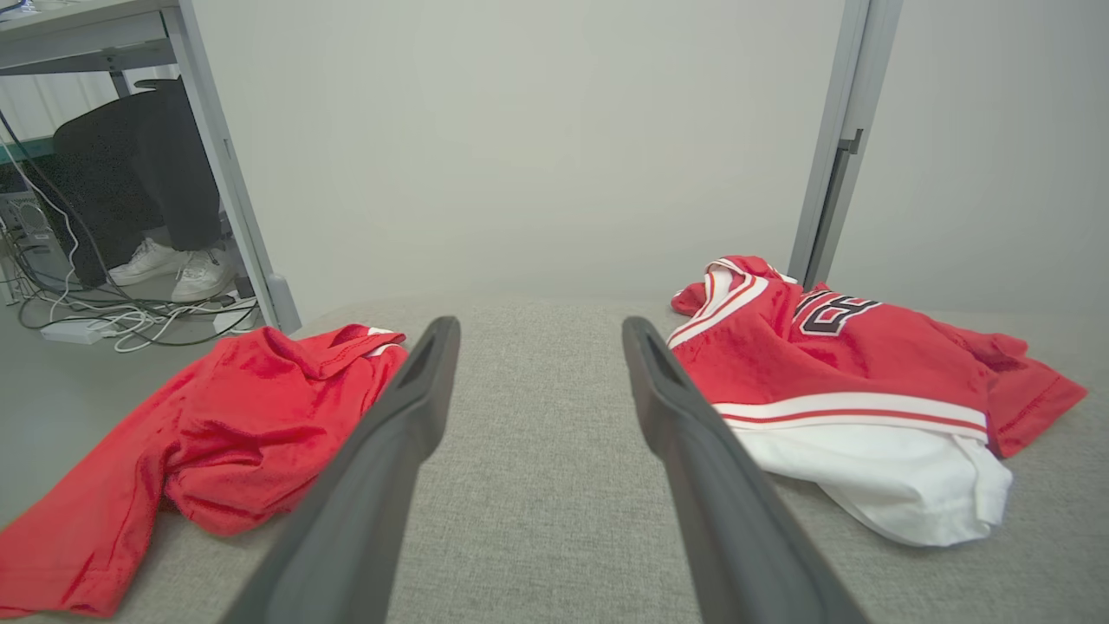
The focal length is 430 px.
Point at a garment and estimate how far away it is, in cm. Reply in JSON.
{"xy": [868, 397], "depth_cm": 23.1}
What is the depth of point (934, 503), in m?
0.177
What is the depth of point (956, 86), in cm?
53.3
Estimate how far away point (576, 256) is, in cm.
72.7
